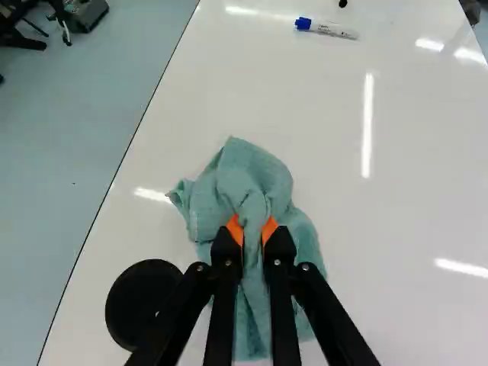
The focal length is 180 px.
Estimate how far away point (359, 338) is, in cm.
8.3
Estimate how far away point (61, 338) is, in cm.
18.4
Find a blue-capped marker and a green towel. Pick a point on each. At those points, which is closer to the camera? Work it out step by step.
Blue-capped marker: pixel (334, 30), depth ≈ 34.1 cm
Green towel: pixel (245, 182), depth ≈ 15.4 cm
Compare the depths: 15.4 < 34.1
Closer to the camera: green towel
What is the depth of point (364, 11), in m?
0.374
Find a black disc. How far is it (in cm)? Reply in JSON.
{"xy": [139, 291], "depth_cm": 19.8}
